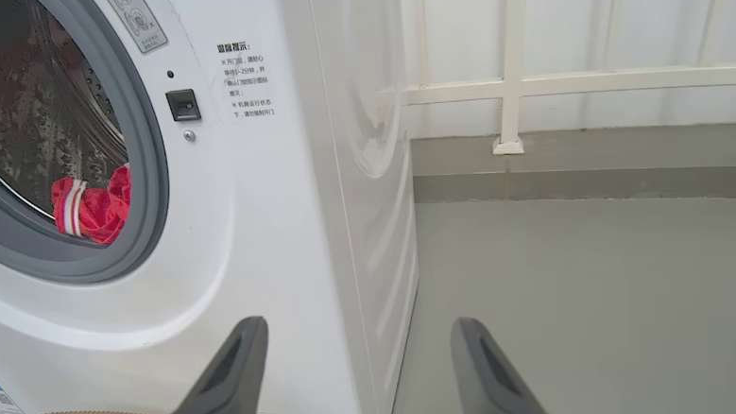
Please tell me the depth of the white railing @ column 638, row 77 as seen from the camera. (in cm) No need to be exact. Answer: The camera is 97cm from the white railing @ column 638, row 77.
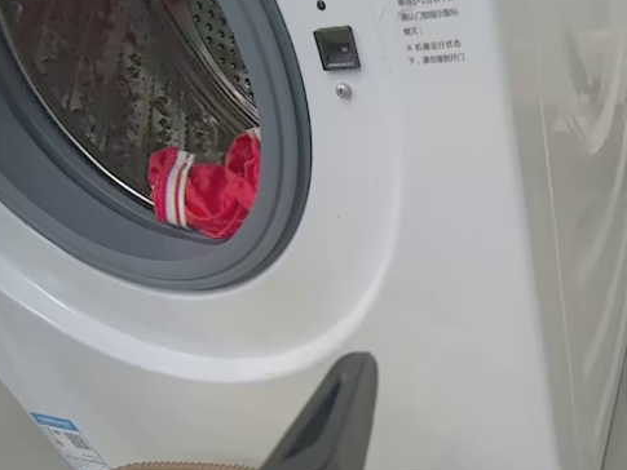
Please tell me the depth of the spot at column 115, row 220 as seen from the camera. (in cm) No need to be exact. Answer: The camera is 57cm from the spot at column 115, row 220.
